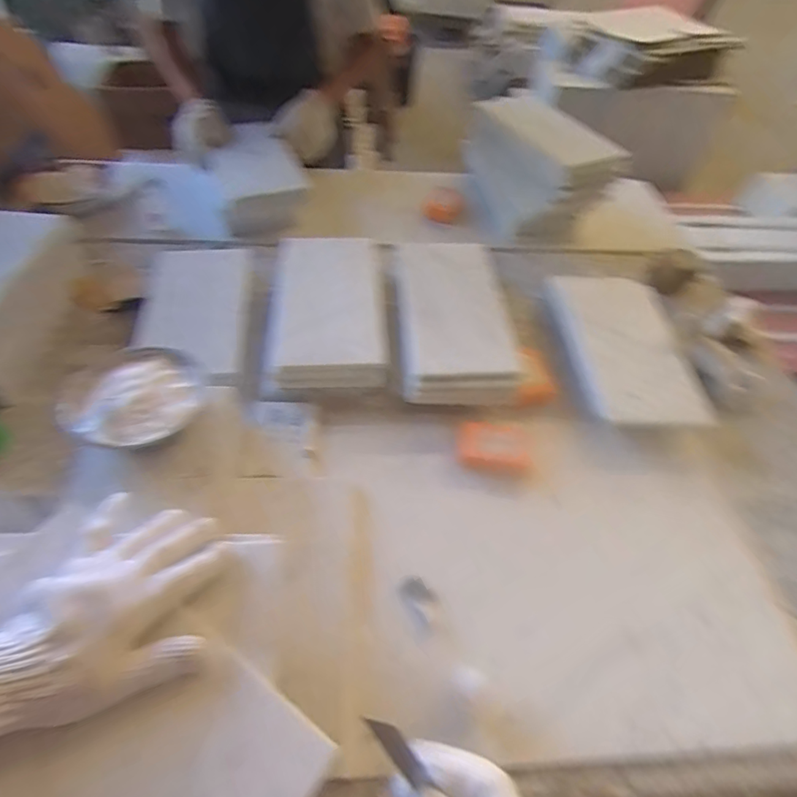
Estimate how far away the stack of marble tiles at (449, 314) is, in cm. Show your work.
Endpoints: (457, 243), (457, 405)
True size ~ 26.1 cm
Size in the image = 405 - 243 = 162 px
Focal length ~ 480 px
Depth = focal length * true size / size in the image = 480 * 26.1 / 162 = 77.3 cm
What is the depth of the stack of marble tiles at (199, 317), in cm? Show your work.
Endpoints: (217, 249), (217, 384)
True size ~ 24.3 cm
Size in the image = 384 - 249 = 135 px
Depth = focal length * true size / size in the image = 480 * 24.3 / 135 = 86.4 cm
